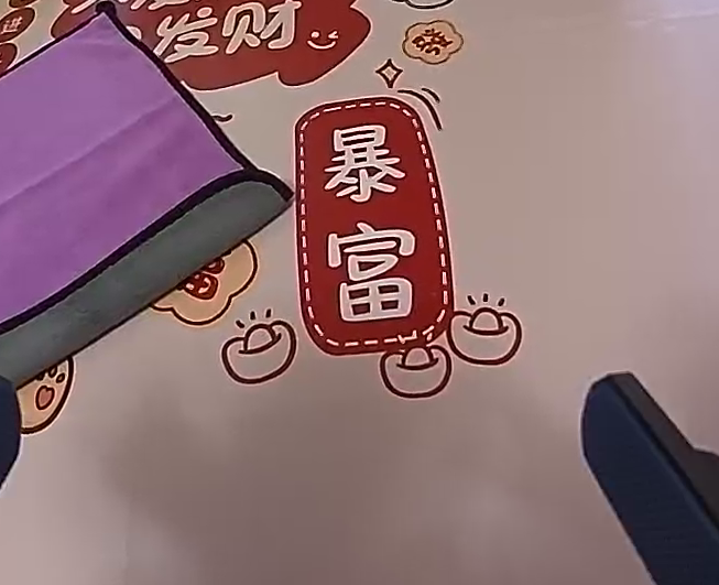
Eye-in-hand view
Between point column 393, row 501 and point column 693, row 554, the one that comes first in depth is point column 693, row 554.
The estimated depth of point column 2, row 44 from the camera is 61.5 cm.
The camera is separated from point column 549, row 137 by 46.1 cm.
